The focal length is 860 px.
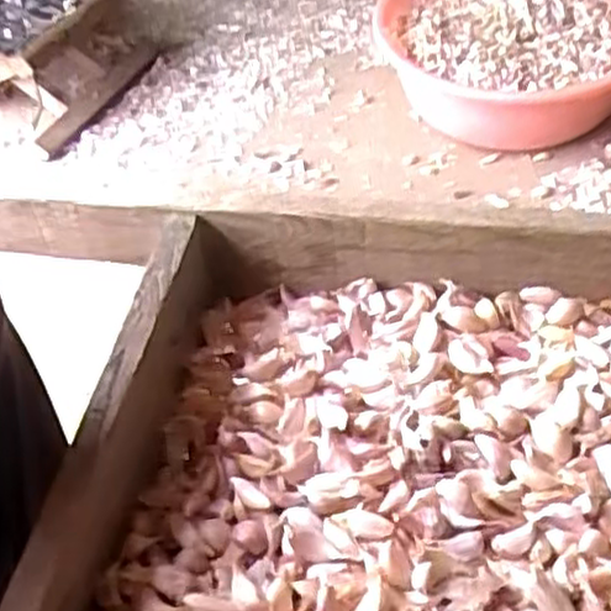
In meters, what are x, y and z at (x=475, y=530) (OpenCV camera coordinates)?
(0.076, 0.100, 0.382)

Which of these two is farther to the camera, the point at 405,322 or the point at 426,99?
the point at 426,99

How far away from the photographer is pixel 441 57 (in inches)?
41.63

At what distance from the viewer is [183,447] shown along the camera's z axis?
0.472 meters

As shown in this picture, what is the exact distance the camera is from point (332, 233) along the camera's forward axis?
0.484 metres

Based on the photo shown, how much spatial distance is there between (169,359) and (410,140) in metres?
0.725

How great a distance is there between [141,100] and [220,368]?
2.528 feet

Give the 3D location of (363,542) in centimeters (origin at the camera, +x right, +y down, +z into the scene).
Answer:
(2.6, 10.5, 38.4)

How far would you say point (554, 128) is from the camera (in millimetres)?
1064

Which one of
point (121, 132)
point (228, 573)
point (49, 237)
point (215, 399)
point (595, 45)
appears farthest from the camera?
point (121, 132)

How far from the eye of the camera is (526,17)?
1.108 metres

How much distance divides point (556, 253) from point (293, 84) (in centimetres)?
80.0

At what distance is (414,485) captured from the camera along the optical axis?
396 mm

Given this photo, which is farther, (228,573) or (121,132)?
(121,132)

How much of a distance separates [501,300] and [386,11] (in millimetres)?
735

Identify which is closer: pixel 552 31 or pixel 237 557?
pixel 237 557

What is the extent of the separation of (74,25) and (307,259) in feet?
2.532

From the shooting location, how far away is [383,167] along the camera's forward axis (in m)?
1.106

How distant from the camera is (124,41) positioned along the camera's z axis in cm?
134.5

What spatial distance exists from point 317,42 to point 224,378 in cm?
87.3

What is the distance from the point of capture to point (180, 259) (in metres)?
0.467

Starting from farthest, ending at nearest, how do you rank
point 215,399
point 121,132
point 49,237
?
point 121,132 → point 49,237 → point 215,399

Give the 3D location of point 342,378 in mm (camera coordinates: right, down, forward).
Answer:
(20, 38, 457)
